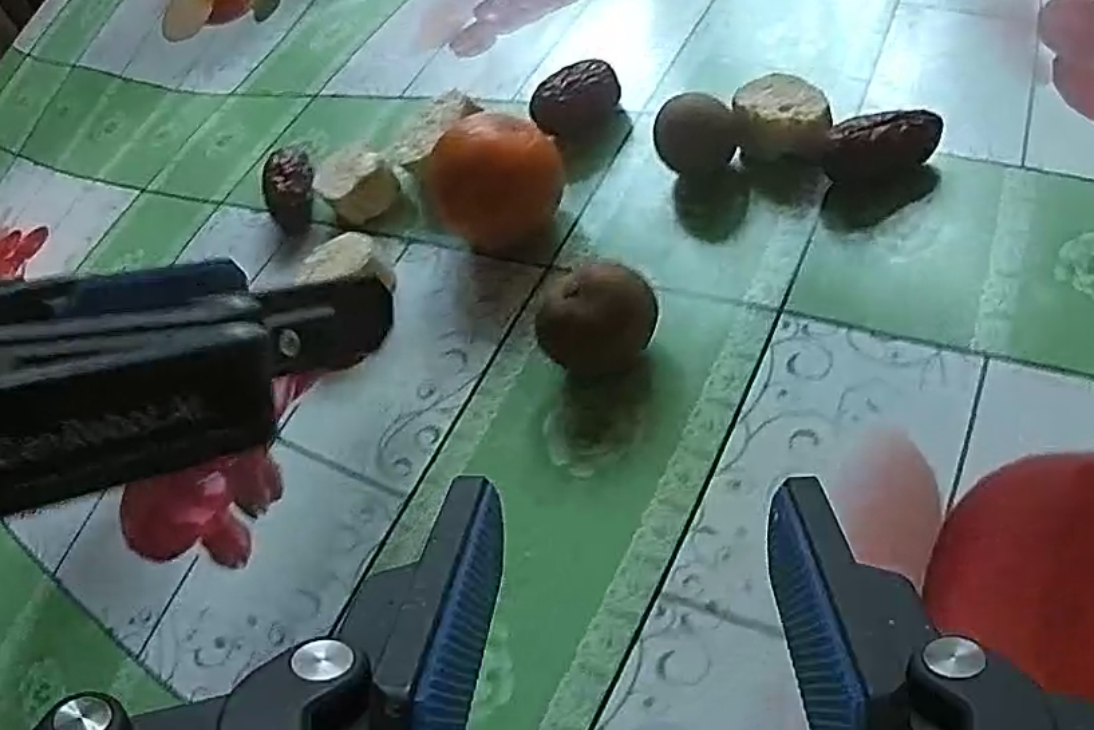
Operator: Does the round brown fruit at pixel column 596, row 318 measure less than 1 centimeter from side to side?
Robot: Nope.
